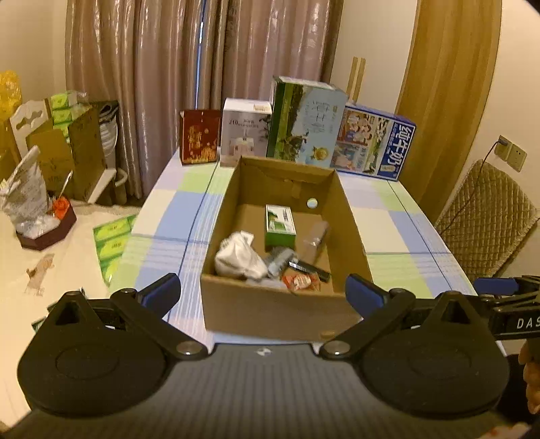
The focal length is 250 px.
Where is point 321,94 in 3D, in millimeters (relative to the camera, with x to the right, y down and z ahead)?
(154, -323, 615)

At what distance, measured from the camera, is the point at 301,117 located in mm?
656

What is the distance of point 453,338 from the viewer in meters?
0.051

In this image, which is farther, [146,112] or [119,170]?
[119,170]

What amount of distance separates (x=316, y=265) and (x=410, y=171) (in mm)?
737

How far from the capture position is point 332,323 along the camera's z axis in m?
0.305

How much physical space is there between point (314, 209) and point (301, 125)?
0.248 meters

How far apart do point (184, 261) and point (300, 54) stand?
4.788 ft

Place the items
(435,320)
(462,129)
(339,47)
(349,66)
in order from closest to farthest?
1. (435,320)
2. (462,129)
3. (349,66)
4. (339,47)

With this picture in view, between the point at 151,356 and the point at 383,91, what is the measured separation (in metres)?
1.069

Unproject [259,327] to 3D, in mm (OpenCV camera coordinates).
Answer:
(-7, 154, 320)

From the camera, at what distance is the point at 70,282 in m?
0.612

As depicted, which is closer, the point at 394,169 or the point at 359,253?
the point at 359,253

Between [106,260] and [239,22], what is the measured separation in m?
1.408

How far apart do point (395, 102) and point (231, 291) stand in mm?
868

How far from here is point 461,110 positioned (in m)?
0.750

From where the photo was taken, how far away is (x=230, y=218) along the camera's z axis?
1.610ft

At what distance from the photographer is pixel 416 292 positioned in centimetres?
44.1

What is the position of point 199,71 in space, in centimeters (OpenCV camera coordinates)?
(-38.4, -86.0, 130.8)

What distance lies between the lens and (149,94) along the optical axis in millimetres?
1367

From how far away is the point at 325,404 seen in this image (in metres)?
0.041

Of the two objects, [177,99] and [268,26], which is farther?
[177,99]

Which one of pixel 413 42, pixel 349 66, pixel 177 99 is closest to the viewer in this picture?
pixel 413 42
